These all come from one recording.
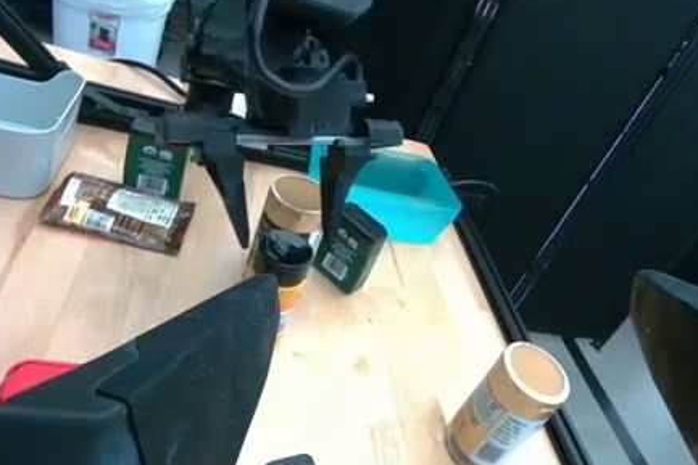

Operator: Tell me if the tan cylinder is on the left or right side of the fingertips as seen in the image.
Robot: Right.
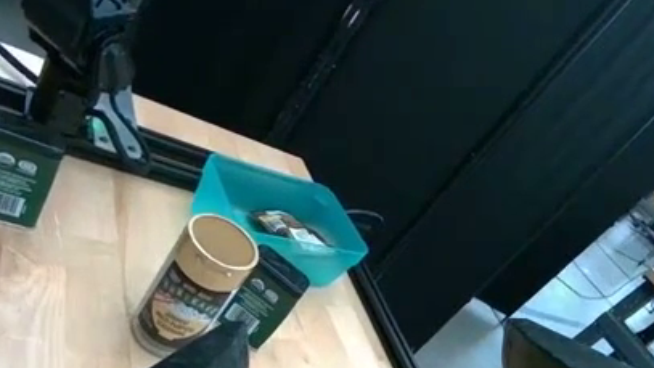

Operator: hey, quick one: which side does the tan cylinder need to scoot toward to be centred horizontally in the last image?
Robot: Right.
